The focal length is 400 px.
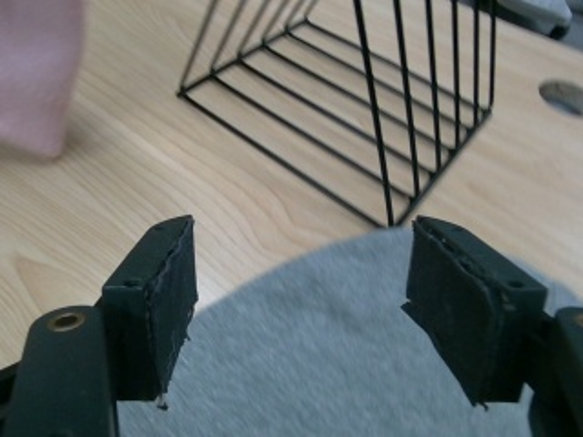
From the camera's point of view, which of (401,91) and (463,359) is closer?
(463,359)

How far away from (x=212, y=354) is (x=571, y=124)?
1.087 feet

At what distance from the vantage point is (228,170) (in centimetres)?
26.4

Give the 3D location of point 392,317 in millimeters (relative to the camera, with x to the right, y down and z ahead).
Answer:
(53, 52, 211)

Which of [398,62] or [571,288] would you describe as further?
[398,62]

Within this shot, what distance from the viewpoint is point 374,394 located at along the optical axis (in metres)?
0.189

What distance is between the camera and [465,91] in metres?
0.339

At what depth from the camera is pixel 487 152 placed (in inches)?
11.86

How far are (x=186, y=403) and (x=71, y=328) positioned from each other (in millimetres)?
129

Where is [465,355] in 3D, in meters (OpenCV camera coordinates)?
(0.034, 0.027, 0.079)

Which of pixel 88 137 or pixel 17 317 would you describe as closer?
pixel 17 317

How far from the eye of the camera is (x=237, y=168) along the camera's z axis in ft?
0.870

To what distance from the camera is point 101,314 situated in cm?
6.5

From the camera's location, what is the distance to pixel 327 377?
0.624ft

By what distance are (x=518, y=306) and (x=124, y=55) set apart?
0.348m

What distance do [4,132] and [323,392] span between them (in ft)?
0.813

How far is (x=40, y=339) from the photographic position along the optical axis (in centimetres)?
5.8
